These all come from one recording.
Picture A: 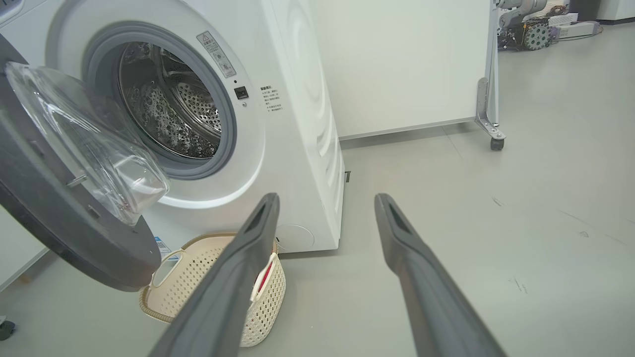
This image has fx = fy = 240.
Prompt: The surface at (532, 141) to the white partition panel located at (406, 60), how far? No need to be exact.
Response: 54 cm.

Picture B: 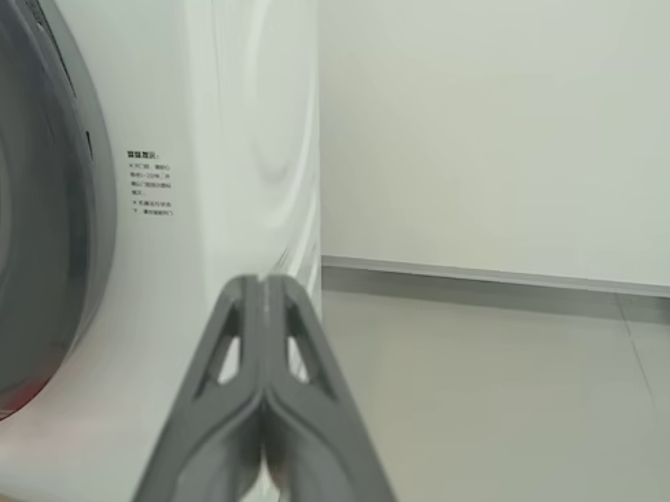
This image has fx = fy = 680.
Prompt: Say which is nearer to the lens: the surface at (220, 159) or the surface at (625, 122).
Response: The surface at (220, 159).

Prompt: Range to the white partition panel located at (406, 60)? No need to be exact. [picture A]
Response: 86 cm.

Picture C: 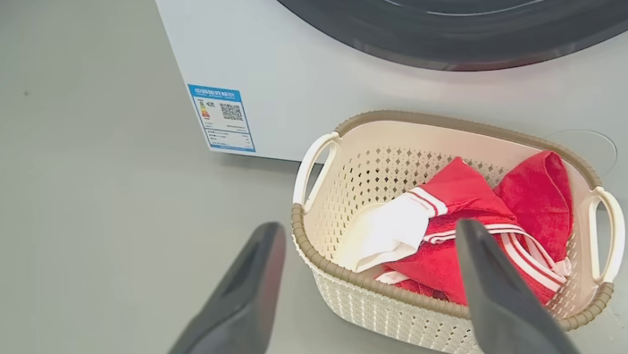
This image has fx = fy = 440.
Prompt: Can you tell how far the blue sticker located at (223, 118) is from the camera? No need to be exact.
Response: 55 cm.

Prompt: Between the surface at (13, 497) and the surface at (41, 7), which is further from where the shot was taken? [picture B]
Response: The surface at (13, 497).

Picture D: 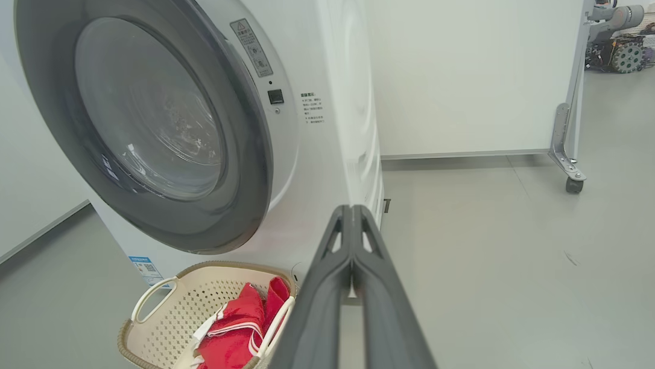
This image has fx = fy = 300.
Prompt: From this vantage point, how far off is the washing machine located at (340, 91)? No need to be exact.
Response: 45 cm.

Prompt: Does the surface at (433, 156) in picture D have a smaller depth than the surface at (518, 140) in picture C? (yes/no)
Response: No.

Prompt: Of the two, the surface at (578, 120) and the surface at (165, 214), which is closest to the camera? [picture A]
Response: The surface at (165, 214).

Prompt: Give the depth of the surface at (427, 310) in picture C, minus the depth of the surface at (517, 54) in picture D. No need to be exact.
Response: -48 cm.

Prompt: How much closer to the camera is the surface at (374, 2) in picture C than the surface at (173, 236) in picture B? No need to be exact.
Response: 6 cm.

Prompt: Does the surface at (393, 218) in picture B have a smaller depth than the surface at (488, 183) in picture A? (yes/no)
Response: No.

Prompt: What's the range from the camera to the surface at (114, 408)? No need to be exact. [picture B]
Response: 52 cm.

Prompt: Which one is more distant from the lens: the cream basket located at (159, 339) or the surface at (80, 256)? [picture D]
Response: The surface at (80, 256).

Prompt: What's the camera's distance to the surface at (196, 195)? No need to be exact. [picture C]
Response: 55 cm.

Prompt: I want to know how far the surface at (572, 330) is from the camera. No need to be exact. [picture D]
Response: 49 cm.

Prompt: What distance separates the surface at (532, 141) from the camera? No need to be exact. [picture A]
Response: 86 cm.

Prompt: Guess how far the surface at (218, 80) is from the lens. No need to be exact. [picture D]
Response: 36 cm.

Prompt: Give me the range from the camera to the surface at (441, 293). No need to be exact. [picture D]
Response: 63 cm.

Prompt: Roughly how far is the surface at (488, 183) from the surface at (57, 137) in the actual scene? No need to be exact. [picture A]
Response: 96 cm.

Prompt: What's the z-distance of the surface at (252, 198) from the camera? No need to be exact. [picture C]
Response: 55 cm.

